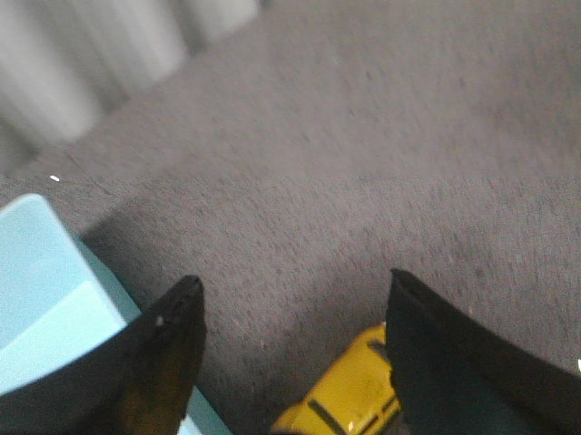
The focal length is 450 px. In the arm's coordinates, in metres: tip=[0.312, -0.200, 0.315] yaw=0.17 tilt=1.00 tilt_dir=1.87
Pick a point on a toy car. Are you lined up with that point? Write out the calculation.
Toy car: at (351, 401)
Where the gripper would land if lowered vertically: (333, 429)
Error right in the picture ≈ 0.010 m
Error up in the picture ≈ 0.013 m
Picture right, in the arm's axes = (cos(yaw), sin(yaw)) = (cos(0.17), sin(0.17)) = (0.986, 0.169)
Picture up, in the arm's axes = (-sin(yaw), cos(yaw)) = (-0.169, 0.986)
Move = error right × picture right + error up × picture up = 0.010 × (0.986, 0.169) + 0.013 × (-0.169, 0.986) = (0.008, 0.015) m
Target = tip + move = (0.312, -0.200) + (0.008, 0.015) = (0.320, -0.185) m
Distance to move = √(0.008² + 0.015²) = 0.017 m
Lined up (within 0.02 m)? 0.017 < 0.02, so yes
